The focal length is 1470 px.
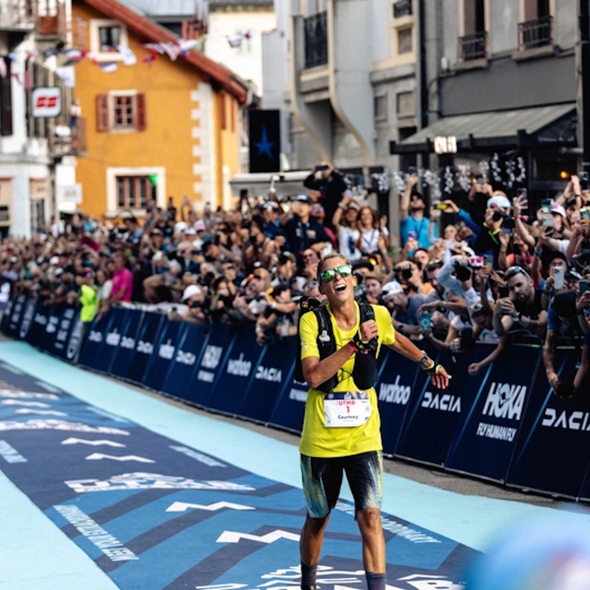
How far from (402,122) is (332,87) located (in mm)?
2150

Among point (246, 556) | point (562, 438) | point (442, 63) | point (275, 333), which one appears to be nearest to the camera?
point (246, 556)

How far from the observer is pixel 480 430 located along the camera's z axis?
12.5 metres

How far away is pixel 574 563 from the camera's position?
2.84m

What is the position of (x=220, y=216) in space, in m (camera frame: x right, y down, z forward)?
(-1.22, -1.29, 24.00)

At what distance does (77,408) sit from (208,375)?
1.78 meters

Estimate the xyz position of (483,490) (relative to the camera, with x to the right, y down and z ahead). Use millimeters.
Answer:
(1526, 1587, 11906)

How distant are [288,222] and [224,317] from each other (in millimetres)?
1489

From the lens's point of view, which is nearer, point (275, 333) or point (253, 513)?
point (253, 513)

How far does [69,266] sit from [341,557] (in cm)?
1980

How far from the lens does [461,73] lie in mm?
23984

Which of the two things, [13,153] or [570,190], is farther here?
[13,153]

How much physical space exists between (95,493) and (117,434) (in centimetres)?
426

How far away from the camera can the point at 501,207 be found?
13.8 metres

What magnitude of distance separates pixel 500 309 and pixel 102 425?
6.64 metres

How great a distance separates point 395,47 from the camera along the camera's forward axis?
26.8m

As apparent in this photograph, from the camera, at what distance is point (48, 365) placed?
27266 millimetres

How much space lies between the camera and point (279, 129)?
990 inches

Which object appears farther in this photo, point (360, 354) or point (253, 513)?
point (253, 513)

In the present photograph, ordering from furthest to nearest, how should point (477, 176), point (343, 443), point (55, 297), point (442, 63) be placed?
point (55, 297) > point (442, 63) > point (477, 176) > point (343, 443)

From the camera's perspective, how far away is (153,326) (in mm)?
22734

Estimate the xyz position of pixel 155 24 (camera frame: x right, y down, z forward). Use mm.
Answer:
(-5493, -10669, 57844)
